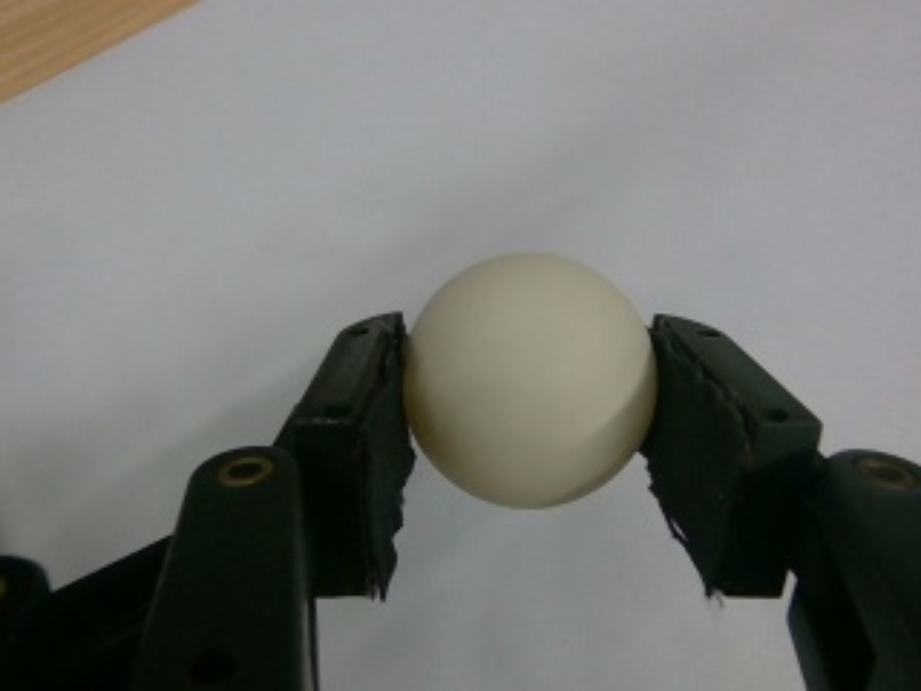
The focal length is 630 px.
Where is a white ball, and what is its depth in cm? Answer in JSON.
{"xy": [502, 436], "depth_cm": 8.9}
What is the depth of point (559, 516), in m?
0.19
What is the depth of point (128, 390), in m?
0.20
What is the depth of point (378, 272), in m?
0.21
